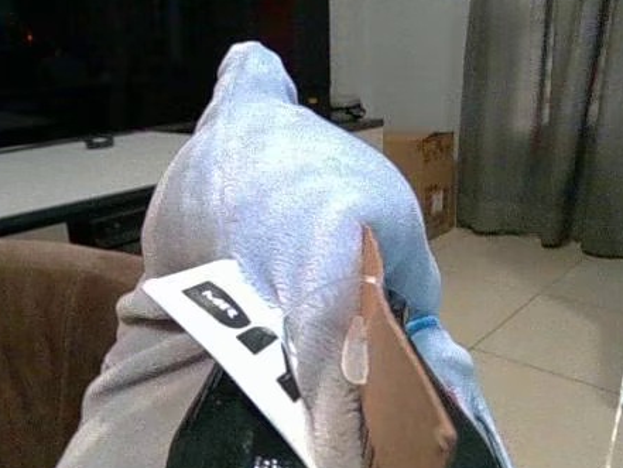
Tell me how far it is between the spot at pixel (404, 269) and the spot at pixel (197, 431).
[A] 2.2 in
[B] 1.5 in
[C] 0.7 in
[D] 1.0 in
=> A
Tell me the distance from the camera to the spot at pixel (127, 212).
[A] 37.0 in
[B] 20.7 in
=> A
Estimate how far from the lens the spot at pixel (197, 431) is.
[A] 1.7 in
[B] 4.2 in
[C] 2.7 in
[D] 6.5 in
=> C
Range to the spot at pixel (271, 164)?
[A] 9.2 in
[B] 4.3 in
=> B
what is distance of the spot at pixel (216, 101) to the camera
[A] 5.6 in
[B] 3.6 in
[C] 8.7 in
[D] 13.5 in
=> A
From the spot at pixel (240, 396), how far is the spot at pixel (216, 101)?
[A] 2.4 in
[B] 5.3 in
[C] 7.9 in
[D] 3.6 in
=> D
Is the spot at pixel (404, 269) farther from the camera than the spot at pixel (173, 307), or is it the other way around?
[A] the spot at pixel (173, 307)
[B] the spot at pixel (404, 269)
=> B
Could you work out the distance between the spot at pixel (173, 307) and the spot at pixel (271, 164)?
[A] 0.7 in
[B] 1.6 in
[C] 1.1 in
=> B
